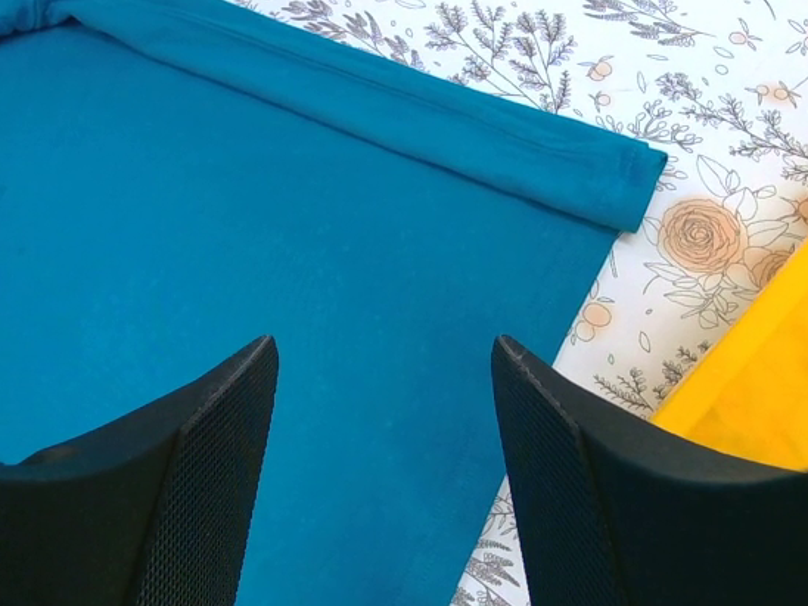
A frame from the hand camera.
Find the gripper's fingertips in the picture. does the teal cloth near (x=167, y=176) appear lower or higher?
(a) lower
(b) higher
b
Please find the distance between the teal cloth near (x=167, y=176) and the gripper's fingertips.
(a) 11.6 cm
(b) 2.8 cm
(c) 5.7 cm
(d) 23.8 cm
d
